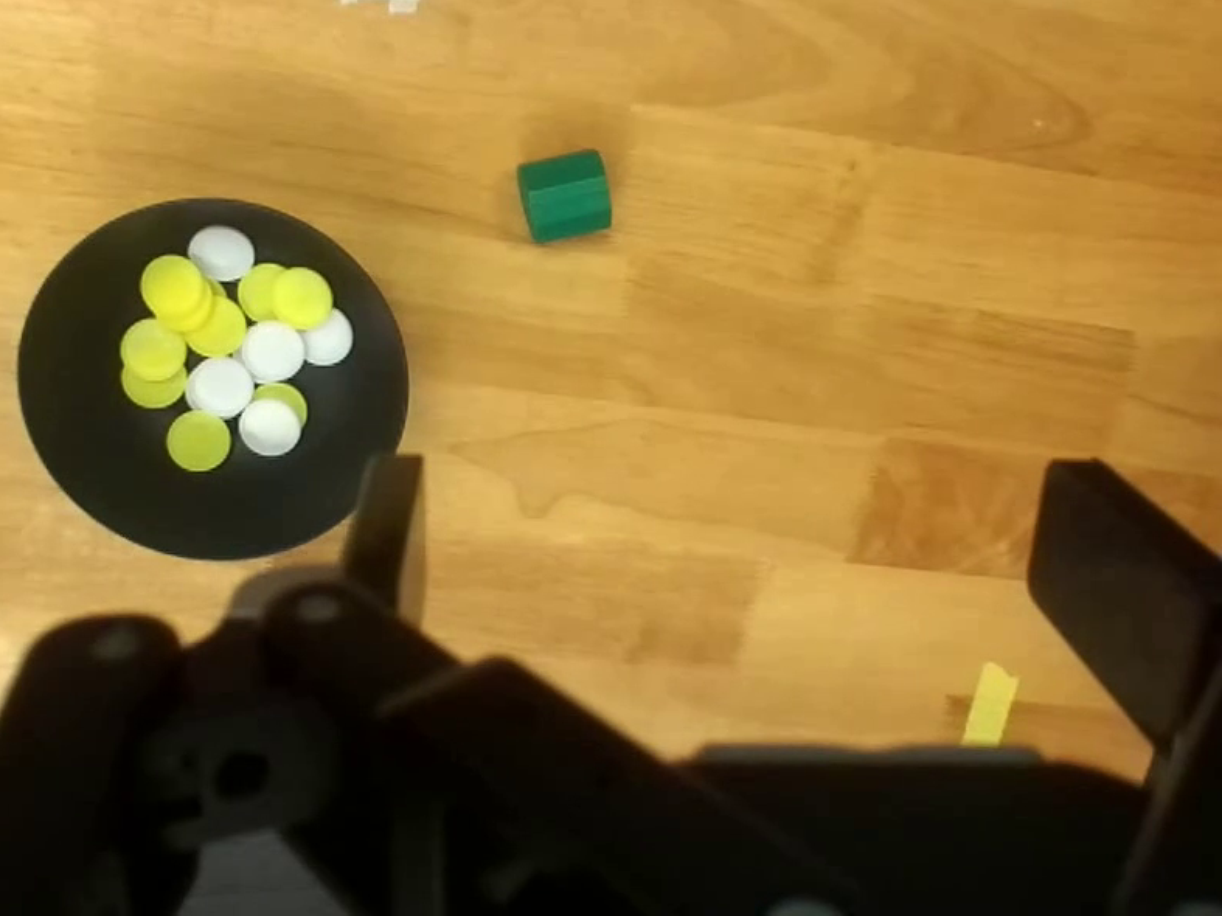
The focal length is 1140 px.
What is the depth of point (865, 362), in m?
0.602
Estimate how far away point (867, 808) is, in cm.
9.0
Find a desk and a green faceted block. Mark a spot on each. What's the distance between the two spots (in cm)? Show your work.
Desk: at (909, 325), depth ≈ 59.8 cm
Green faceted block: at (564, 197), depth ≈ 52.3 cm
Gap in the image plane ≈ 19.3 cm
Depth gap = 59.8 - 52.3 = 7.5 cm
Distance = √(gap in the image plane² + depth gap²) = √(19.3² + 7.5²) = 20.7 cm
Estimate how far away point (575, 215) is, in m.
0.527
